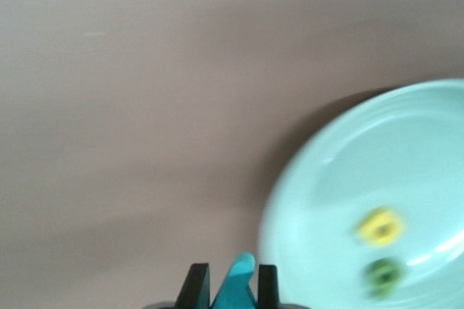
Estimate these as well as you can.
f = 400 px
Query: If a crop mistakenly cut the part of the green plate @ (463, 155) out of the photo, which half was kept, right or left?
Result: Left
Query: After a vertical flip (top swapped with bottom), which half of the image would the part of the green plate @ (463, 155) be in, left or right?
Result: Right
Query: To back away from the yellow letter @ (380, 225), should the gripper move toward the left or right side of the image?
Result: Left
